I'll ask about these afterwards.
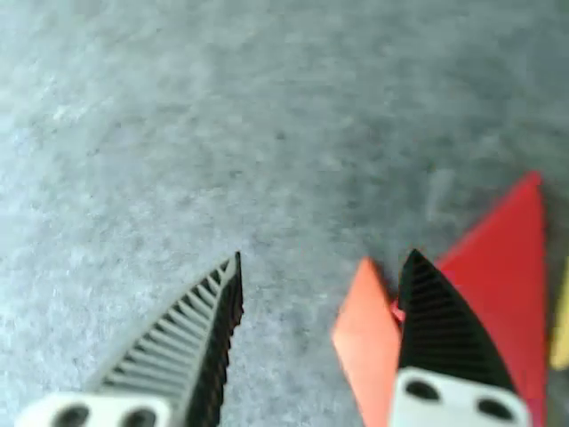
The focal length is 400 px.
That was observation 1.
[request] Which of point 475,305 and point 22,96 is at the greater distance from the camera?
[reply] Point 22,96.
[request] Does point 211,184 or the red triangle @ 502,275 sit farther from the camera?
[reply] Point 211,184.
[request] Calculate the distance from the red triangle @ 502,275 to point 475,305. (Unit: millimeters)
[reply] About 14 millimeters.
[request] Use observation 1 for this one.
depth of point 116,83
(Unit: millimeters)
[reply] About 194 millimeters.
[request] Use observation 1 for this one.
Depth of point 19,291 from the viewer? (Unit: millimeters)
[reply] About 226 millimeters.
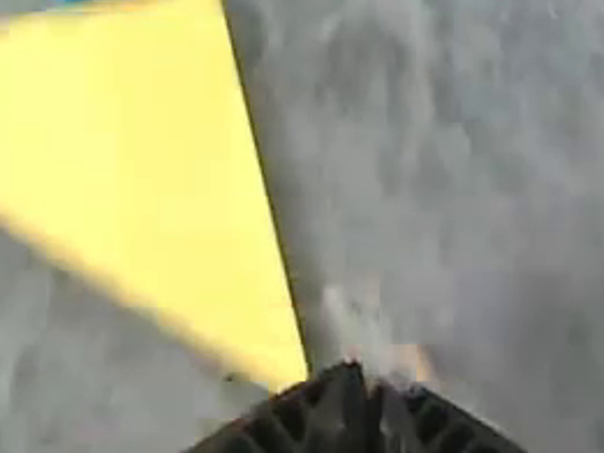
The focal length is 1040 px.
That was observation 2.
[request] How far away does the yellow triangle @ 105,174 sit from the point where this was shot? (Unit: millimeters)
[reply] About 192 millimeters.
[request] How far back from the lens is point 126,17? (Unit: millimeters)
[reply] About 195 millimeters.
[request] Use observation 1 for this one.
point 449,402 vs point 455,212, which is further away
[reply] Point 455,212.
